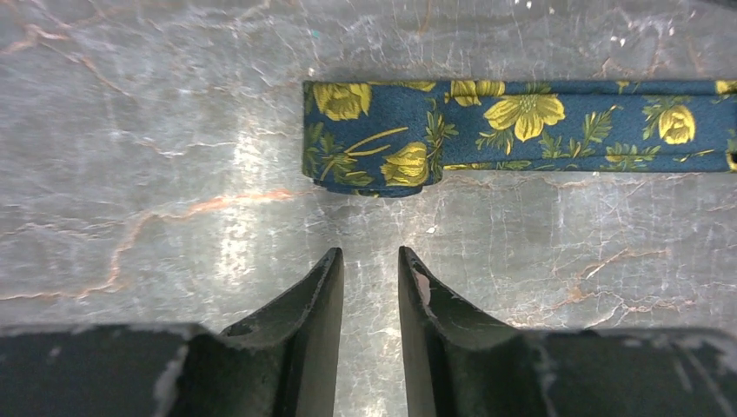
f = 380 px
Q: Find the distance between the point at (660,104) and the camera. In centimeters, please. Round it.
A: Approximately 21 centimeters.
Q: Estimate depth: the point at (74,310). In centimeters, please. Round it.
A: Approximately 19 centimeters.
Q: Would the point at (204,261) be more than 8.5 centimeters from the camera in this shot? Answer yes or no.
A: Yes.
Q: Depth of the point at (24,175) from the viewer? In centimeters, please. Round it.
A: Approximately 18 centimeters.
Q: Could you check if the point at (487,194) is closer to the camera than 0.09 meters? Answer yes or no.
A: No.
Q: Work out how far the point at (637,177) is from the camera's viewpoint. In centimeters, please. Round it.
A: Approximately 23 centimeters.
